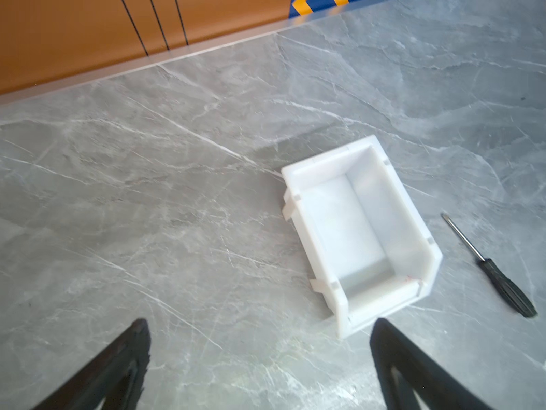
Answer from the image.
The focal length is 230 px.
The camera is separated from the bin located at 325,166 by 0.277 meters.
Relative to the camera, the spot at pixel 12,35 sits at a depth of 0.302 meters.
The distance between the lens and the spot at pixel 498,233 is 0.336 meters.
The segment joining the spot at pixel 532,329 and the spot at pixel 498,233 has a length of 0.115 meters.
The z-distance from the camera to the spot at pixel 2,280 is 0.269 meters.
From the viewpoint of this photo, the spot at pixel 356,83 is 0.391 meters away.
